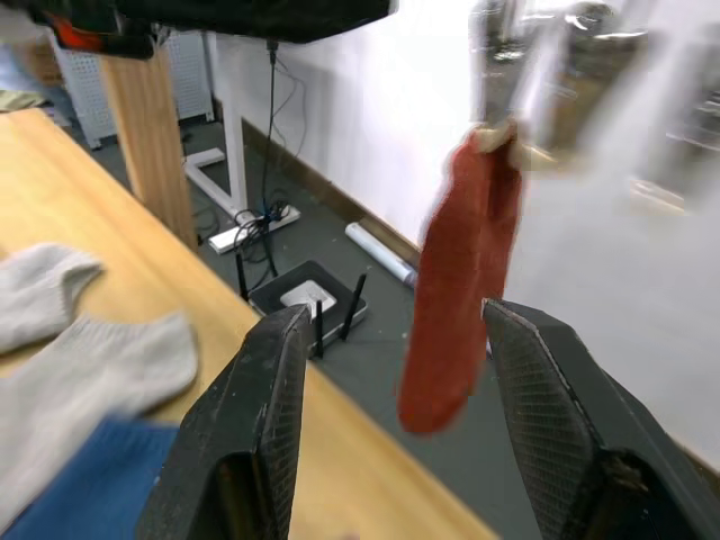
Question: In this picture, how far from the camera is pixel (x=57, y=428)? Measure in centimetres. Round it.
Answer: 23 cm.

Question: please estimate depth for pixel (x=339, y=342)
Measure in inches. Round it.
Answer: 40 in.

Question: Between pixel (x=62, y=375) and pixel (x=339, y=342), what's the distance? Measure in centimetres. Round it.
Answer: 77 cm.

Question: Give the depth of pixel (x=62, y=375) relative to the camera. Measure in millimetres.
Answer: 259 mm.

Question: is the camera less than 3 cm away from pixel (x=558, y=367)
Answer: No.

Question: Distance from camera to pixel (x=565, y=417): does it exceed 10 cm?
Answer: No.

